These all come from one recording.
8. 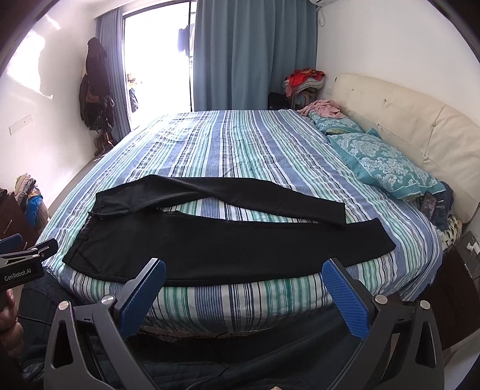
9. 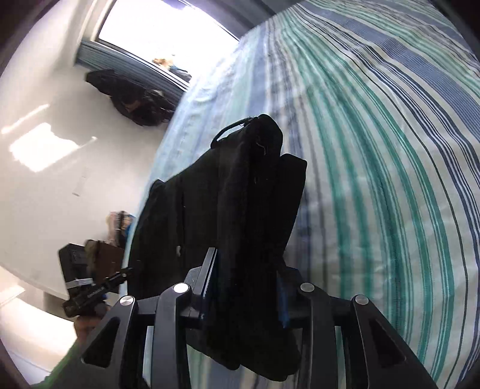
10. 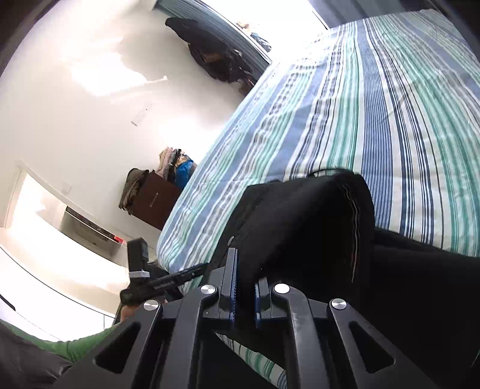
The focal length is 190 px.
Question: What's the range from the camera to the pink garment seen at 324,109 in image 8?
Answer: 134.7 cm

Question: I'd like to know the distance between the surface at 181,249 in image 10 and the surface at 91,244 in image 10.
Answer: 316.4 cm

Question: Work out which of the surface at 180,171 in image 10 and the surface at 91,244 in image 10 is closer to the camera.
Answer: the surface at 180,171 in image 10

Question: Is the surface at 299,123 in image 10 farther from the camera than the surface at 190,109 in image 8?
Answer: no

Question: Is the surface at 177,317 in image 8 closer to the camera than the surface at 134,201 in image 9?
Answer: yes

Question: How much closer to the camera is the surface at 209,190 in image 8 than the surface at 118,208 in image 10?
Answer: 97.5 cm

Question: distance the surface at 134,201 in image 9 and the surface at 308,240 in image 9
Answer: 212.1 cm

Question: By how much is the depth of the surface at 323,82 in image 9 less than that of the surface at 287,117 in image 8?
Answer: 126.7 cm

